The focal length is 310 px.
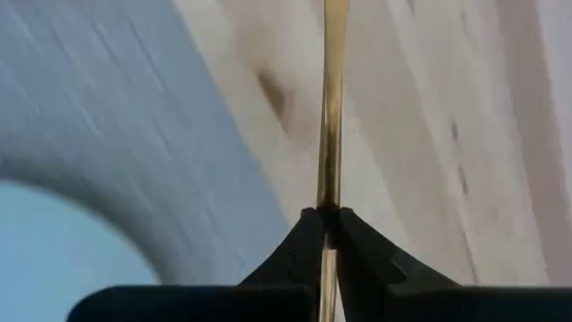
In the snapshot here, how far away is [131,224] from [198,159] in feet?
0.20

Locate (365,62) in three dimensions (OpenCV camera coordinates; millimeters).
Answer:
(48, -59, 188)

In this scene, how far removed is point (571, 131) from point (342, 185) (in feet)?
0.57

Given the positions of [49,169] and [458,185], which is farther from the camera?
[458,185]

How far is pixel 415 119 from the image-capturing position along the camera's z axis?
0.20m

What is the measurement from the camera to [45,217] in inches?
7.12

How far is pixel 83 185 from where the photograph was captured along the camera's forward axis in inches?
7.39

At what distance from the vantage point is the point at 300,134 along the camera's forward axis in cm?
19.6

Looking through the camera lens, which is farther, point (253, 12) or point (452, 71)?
point (452, 71)

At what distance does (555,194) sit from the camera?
0.770 feet

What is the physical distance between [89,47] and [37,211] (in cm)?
9.7

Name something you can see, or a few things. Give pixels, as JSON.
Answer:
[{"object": "thin gold utensil", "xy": [331, 97]}]

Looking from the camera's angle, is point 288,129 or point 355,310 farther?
point 288,129

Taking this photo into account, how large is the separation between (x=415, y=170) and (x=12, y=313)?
0.916 ft

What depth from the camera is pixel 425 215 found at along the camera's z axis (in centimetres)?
22.5

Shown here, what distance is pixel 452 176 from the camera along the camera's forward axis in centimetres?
21.8

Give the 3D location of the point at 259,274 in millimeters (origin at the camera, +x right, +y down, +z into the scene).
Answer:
(-5, 23, 62)

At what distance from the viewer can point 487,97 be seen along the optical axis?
204 mm
